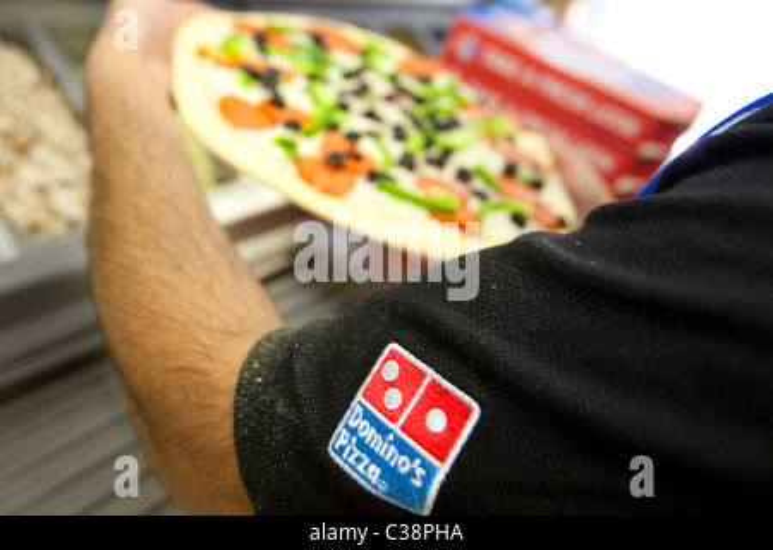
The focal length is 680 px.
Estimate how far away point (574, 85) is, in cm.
66.4
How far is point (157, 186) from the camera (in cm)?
41.3
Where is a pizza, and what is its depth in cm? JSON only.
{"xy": [363, 128], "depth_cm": 58.8}
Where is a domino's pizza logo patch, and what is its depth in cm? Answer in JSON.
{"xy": [404, 430], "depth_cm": 28.6}
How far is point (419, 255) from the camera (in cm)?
47.2
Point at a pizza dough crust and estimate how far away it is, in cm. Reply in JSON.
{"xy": [286, 172], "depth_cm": 49.2}
